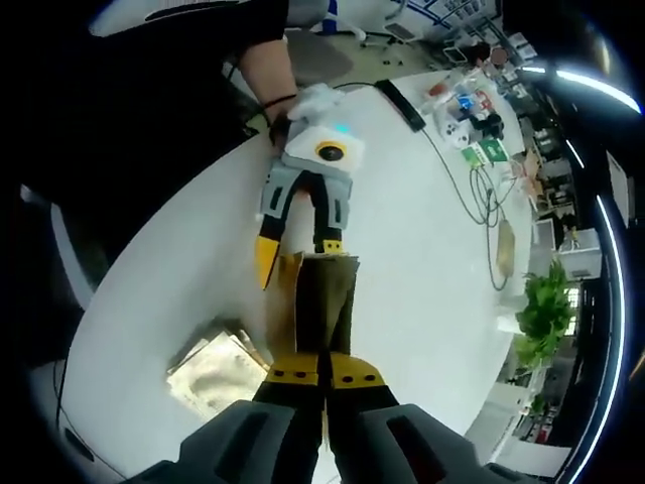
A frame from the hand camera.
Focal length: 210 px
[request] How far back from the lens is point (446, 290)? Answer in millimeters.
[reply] That's 432 mm.
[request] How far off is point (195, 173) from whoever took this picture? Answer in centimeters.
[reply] It's 23.6 cm away.
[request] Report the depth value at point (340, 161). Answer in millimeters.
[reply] The depth is 195 mm.
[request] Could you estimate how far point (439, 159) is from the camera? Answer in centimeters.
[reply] About 47.4 cm from the camera.
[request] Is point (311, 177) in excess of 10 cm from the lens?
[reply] yep
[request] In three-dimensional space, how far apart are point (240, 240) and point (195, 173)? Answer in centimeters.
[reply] About 11.9 cm apart.
